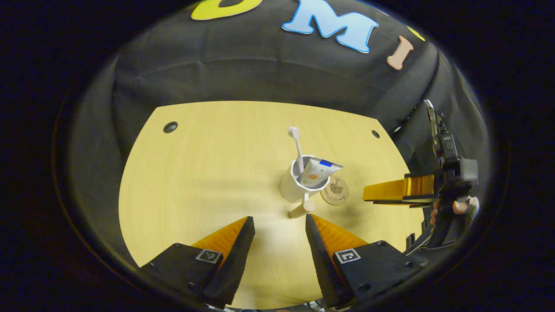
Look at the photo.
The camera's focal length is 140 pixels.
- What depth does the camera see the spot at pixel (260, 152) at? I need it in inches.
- 15.2 inches
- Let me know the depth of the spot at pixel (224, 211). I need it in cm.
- 27.0 centimetres
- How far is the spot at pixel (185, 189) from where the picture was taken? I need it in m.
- 0.271 metres
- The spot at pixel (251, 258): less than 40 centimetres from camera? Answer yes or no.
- yes
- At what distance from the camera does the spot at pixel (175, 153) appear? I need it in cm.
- 31.5 centimetres
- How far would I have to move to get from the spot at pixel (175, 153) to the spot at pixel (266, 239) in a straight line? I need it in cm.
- 33.9 centimetres
